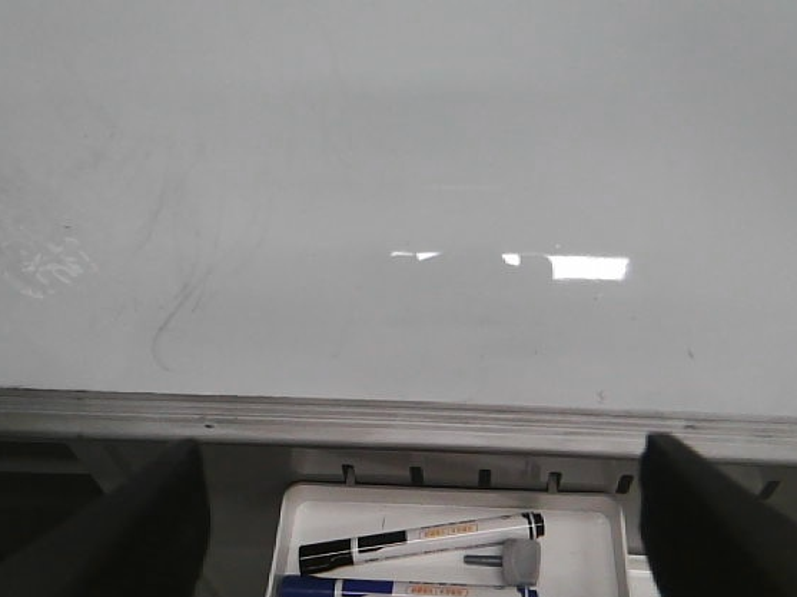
The approach depth from the fingertips to the whiteboard seen at (530, 186) is about 7 inches.
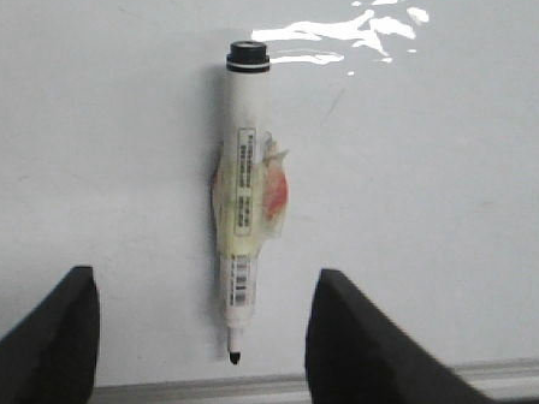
The approach depth from the fingertips to the white marker seen at (248, 201) is about 4 inches.
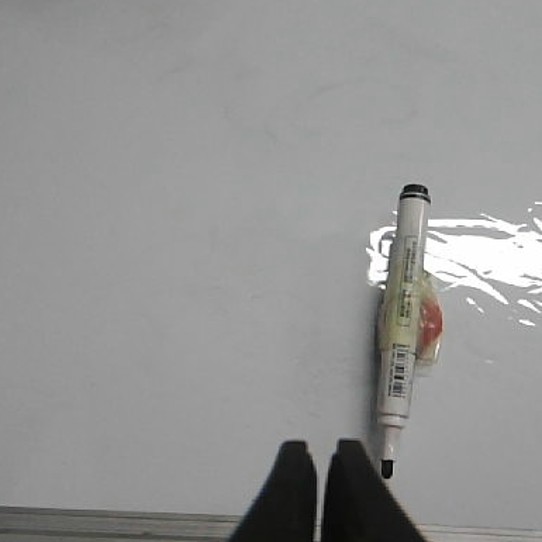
The approach depth from the fingertips to the white marker seen at (400, 310) is about 8 inches.
